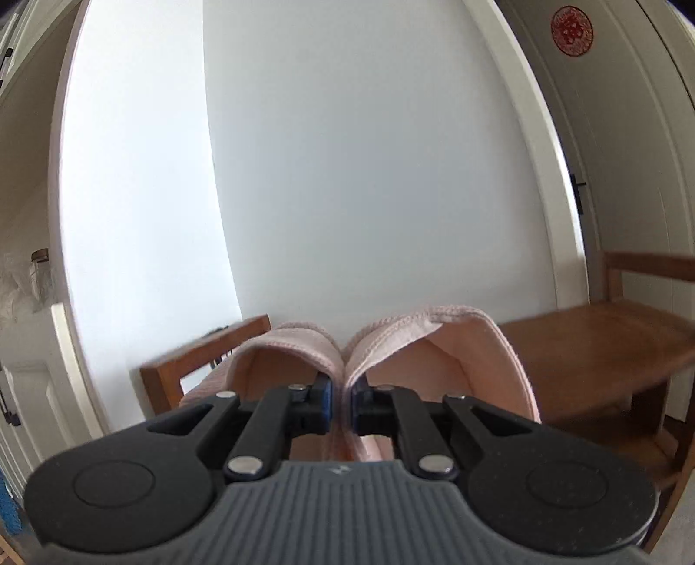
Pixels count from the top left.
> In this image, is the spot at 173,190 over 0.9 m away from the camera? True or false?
False
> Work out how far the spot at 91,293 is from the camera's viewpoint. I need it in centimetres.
28.6
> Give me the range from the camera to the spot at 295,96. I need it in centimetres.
52.5
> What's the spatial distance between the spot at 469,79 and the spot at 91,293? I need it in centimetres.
66.9
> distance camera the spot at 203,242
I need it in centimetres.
52.2
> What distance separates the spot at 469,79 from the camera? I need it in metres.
0.463
